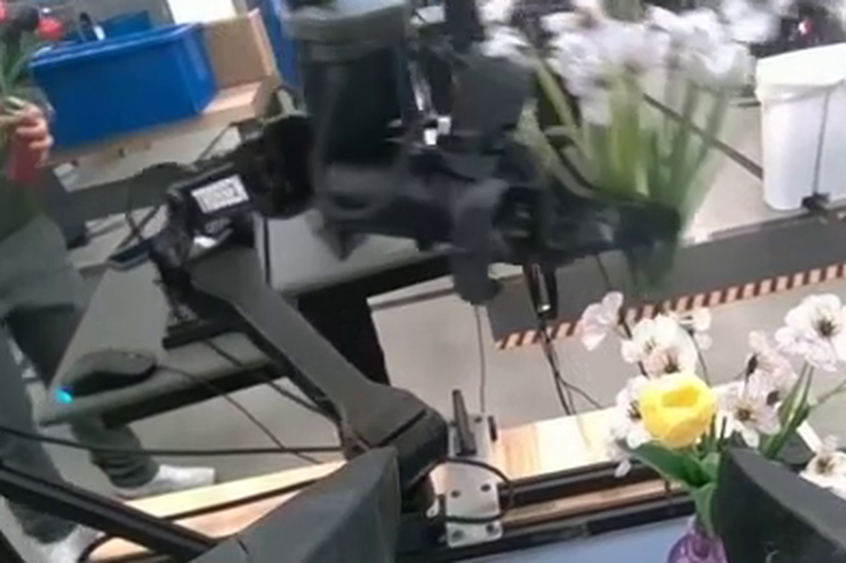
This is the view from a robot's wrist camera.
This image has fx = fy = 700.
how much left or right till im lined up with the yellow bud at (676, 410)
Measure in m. 0.067 m right
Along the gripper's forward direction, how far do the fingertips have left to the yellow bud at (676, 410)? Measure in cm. 18.4 cm
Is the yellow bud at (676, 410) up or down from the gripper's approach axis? down
